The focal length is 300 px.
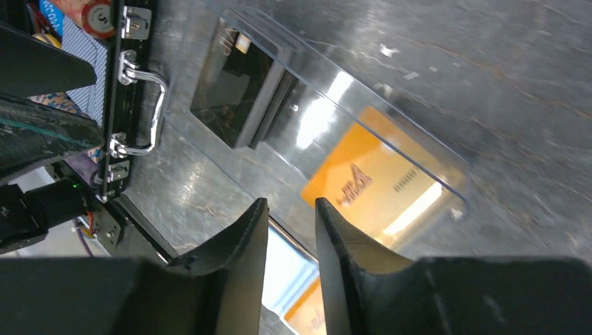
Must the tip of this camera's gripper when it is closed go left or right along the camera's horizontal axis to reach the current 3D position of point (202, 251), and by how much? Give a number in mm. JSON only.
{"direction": "left", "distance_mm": 24}

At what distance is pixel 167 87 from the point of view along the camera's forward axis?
306mm

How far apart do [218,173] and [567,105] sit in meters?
0.275

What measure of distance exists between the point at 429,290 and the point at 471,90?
18.4 cm

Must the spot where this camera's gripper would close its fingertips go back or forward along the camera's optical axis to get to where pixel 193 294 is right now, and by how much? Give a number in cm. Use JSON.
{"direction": "back", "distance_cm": 10.3}

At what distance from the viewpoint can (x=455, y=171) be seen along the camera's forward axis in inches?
7.12

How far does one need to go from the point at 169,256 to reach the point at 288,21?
35.3 cm

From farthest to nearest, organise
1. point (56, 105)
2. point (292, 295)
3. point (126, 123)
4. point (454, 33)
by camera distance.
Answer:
point (56, 105) > point (126, 123) > point (292, 295) > point (454, 33)

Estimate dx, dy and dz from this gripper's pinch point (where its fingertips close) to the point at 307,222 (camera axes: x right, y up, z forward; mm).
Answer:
(13, -32, 125)

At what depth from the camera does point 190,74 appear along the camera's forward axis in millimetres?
289

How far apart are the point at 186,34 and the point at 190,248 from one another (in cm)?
25.2

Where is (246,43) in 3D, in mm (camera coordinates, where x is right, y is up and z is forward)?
(-32, 83, 200)

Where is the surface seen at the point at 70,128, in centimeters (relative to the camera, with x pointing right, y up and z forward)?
(-9.9, 1.8, 13.3)

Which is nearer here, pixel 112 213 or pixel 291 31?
pixel 291 31

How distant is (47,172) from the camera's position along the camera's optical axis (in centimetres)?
50.0

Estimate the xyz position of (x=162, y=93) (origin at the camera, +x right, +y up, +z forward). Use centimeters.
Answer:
(-13.4, 7.7, 30.5)

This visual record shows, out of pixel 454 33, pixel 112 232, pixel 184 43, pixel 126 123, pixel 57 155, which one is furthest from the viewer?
pixel 112 232

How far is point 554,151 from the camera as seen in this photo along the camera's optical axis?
0.552 ft

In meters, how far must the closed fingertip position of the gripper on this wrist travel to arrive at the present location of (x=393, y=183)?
0.075

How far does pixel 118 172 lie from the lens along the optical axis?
0.361 meters

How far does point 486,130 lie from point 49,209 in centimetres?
52.7

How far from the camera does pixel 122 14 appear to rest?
0.253 metres

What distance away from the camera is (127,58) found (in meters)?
0.279

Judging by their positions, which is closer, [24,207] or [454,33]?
[454,33]

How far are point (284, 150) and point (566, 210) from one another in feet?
0.632

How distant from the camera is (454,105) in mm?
186
